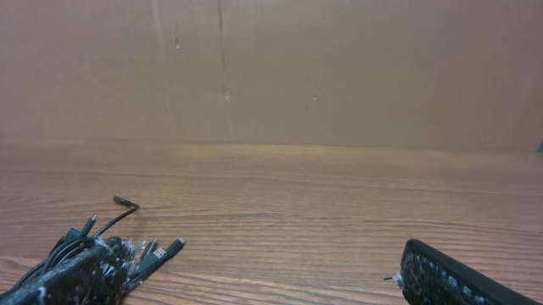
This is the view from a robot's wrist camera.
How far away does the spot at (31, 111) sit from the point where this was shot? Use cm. 69.2 centimetres
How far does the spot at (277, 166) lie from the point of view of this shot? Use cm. 54.1 centimetres
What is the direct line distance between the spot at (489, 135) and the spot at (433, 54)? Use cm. 21.9 centimetres
